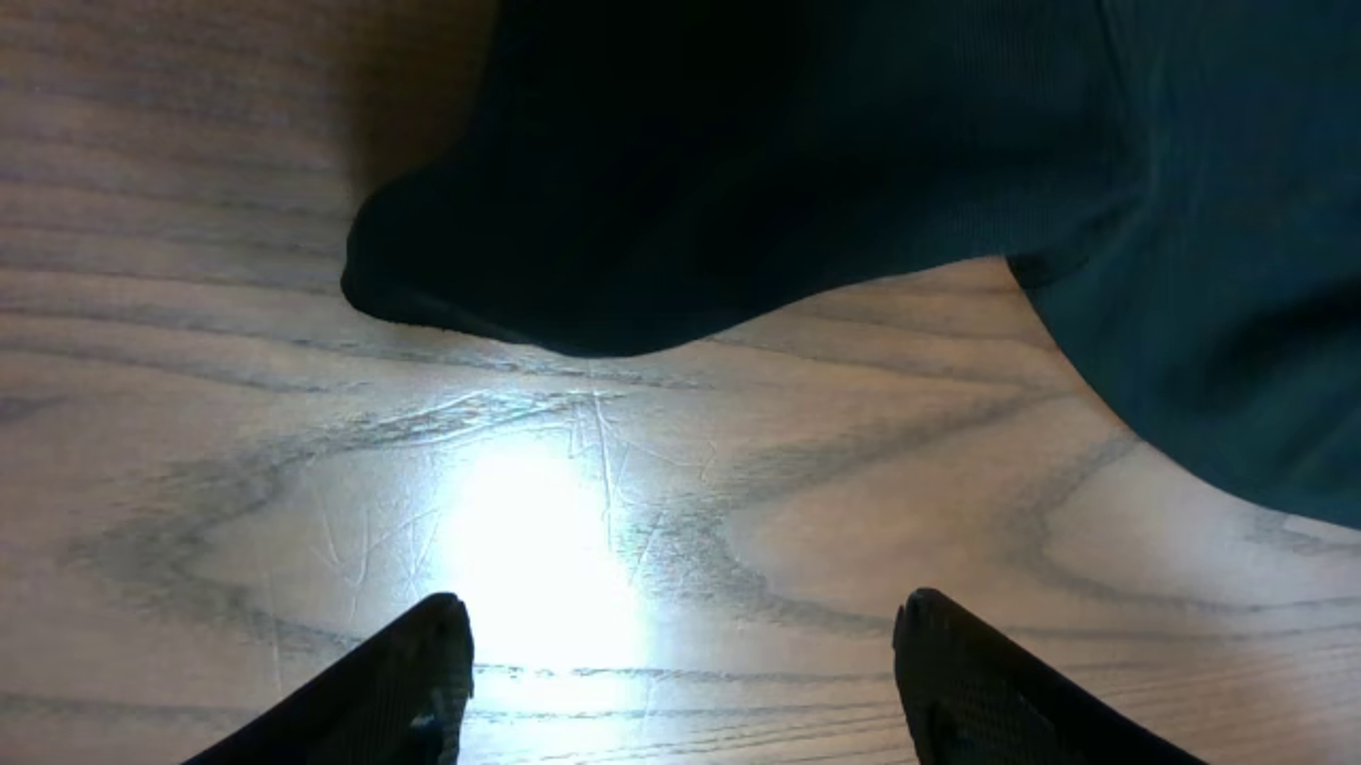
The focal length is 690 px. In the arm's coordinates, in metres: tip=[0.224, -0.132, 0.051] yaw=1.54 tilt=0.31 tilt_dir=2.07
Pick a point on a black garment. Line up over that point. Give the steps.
Black garment: pixel (730, 156)
Spot straight below the gripper: (603, 454)
Offset right in the image ≈ 0.026 m
Offset up in the image ≈ 0.063 m
Image right, in the arm's axes = (cos(yaw), sin(yaw)) = (cos(1.54), sin(1.54)) = (0.031, 1.000)
Image up, in the arm's axes = (-sin(yaw), cos(yaw)) = (-1.000, 0.031)
Move = offset right × image right + offset up × image up = 0.026 × (0.031, 1.000) + 0.063 × (-1.000, 0.031) = (-0.062, 0.028) m
New position = tip + move = (0.224, -0.132) + (-0.062, 0.028) = (0.162, -0.104) m
Distance to move = √((-0.062)² + 0.028²) = 0.068 m
Lined up before the move (within 0.02 m)? 0.068 ≥ 0.02, so no
